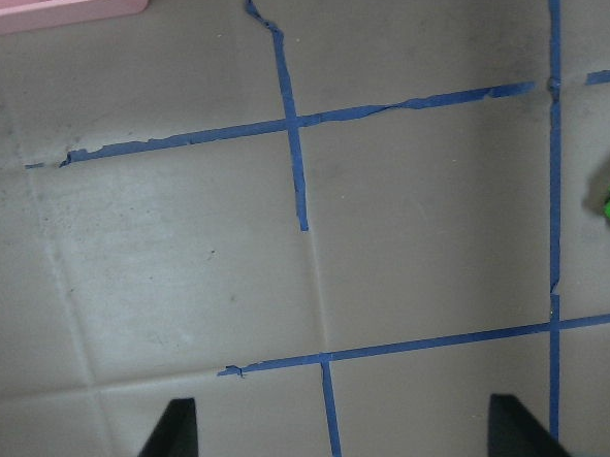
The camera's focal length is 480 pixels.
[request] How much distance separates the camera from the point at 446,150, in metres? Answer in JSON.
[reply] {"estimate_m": 0.447}
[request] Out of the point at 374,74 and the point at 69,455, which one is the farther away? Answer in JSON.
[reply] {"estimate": "point at 69,455"}
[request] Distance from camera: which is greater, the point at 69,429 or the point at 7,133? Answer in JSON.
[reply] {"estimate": "point at 69,429"}
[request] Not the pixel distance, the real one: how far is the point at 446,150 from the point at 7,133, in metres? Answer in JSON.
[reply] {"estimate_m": 0.404}
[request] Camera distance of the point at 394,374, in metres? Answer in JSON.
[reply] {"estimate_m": 0.507}
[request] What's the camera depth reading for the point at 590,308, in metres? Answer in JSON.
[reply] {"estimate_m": 0.488}
